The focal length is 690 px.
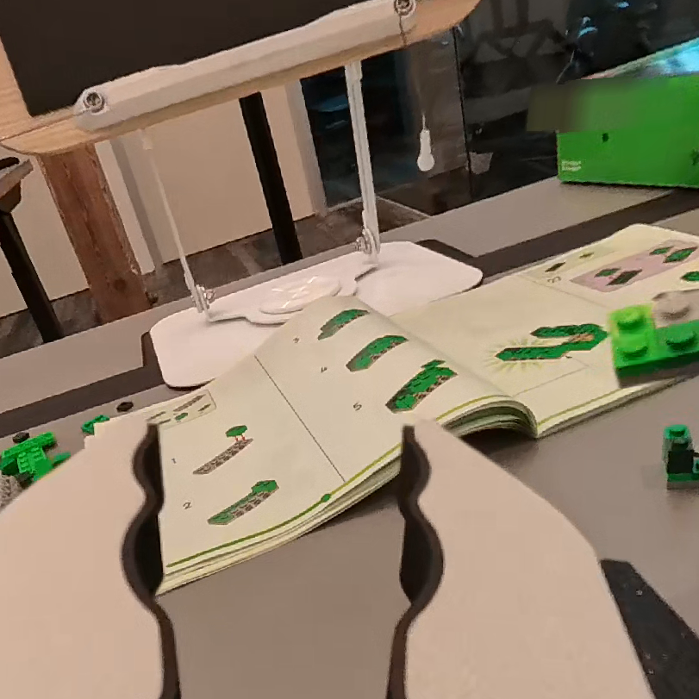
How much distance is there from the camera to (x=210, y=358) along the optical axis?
46.9 cm

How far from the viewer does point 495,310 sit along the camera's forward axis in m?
0.433

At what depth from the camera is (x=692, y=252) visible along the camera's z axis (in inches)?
17.69

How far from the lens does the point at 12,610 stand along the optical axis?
0.075 m

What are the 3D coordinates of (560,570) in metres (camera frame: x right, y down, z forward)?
(0.027, 0.030, 0.090)

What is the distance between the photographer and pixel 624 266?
1.488 feet

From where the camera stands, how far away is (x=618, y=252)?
47.8cm

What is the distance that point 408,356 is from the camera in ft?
1.126

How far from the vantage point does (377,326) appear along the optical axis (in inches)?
15.19

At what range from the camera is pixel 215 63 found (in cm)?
43.0
